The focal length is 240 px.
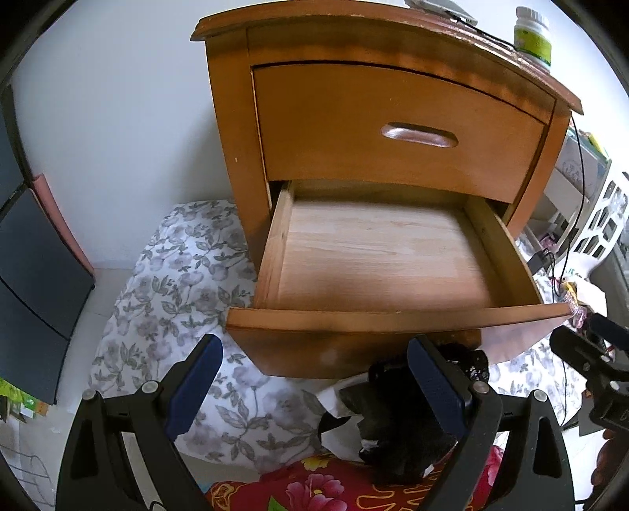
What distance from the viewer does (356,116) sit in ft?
0.722

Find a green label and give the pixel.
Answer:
[530,36]

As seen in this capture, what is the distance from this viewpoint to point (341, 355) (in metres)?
0.205

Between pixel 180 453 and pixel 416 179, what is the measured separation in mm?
578

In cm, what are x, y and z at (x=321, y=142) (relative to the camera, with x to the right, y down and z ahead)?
(0.9, -14.5, 24.9)

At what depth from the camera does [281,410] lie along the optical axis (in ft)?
1.166

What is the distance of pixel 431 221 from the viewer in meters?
0.392

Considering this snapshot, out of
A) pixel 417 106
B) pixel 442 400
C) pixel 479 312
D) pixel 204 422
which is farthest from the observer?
pixel 204 422

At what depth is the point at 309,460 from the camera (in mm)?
248

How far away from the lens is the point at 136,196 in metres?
0.733

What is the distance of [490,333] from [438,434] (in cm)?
10.5

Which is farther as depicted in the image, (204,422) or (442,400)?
(204,422)

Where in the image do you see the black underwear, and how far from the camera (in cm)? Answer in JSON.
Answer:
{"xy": [397, 451], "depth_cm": 17.0}

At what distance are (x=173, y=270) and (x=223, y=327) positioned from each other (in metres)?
0.235

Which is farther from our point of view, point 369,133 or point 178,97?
point 178,97

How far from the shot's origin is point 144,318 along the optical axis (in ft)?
1.515

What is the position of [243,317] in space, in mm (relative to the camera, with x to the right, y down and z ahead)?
(-53, 36, 177)

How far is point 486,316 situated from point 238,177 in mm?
312

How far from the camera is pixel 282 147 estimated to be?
255 millimetres
